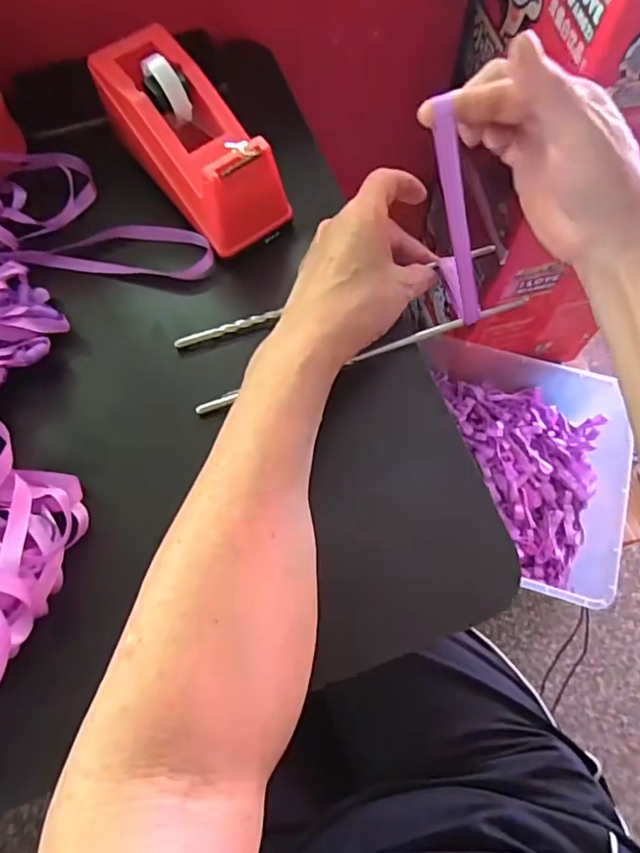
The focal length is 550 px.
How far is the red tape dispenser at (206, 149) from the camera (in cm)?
37.2
